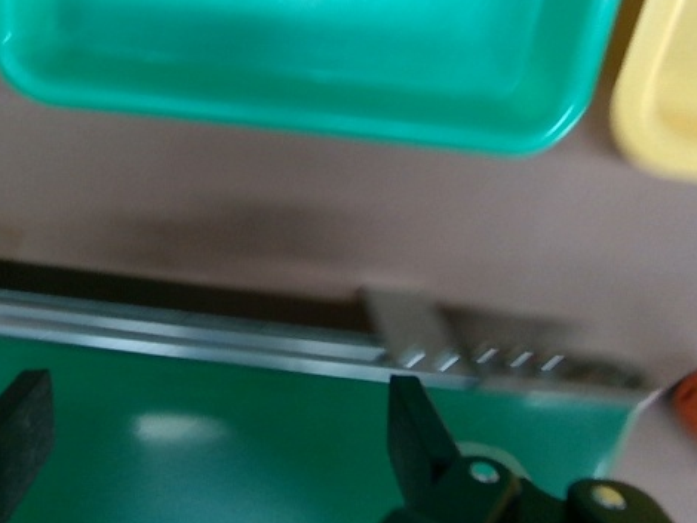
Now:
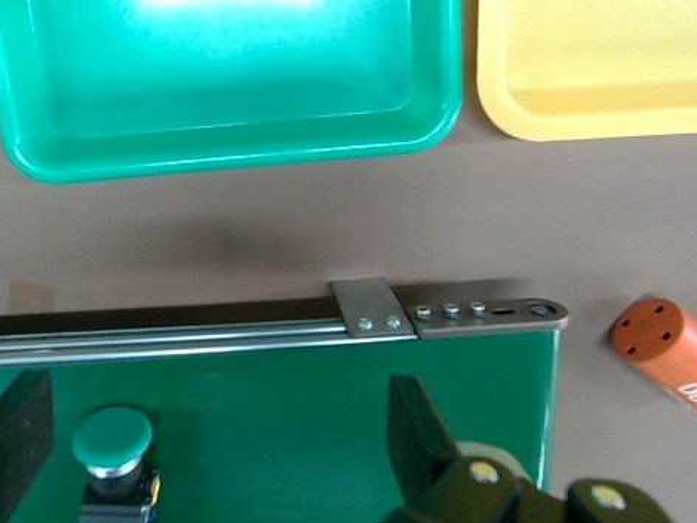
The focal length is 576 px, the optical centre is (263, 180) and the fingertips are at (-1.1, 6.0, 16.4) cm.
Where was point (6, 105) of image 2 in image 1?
out of view
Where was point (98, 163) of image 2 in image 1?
[109, 89]
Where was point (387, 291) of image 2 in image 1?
[438, 314]
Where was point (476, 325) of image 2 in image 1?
[547, 379]
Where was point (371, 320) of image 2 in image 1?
[422, 350]
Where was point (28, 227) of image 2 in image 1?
[2, 151]
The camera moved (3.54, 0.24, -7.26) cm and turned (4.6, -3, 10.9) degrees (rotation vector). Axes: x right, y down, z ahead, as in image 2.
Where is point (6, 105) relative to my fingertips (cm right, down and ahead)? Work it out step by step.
In image 1: out of view, so can't triangulate
Estimated depth ≈ 30.9 cm
Right of the camera = (x − centre x) × depth ÷ focal length = (6 − 263) × 30.9 ÷ 576 = -13.8 cm
Down from the camera = (y − centre y) × depth ÷ focal length = (105 − 180) × 30.9 ÷ 576 = -4.0 cm
From the fingertips = (right, down, depth) − fingertips = (-13.8, -4.0, 30.9) − (-1.1, 6.0, 16.4) = (-12.7, -10.0, 14.5) cm
Between the fingers? no
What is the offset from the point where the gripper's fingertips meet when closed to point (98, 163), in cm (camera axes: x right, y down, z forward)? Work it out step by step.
In image 1: (109, 89)
Lens distortion: small
With the camera's turn undone = (109, 89) rotated by (-4.6, 3, -10.9) degrees = (132, 164)
Parallax in x = 132 − 98 = 34 px
Pixels from centre = 132 − 263 = -131 px
Depth = (focal length × move right − pixels from centre × move ahead) ÷ parallax = (576 × 3.54 − (-131) × (-7.26)) ÷ 34 = (2039.04 − 951.06) ÷ 34 = 1087.98 ÷ 34 = 32.0 cm
Right of the camera = (x − centre x) × depth ÷ focal length = (98 − 263) × 32.0 ÷ 576 = -9.2 cm
Down from the camera = (y − centre y) × depth ÷ focal length = (163 − 180) × 32.0 ÷ 576 = -0.9 cm
From the fingertips = (right, down, depth) − fingertips = (-9.2, -0.9, 32.0) − (-1.1, 6.0, 16.4) = (-8.1, -6.9, 15.6) cm
Between the fingers? no
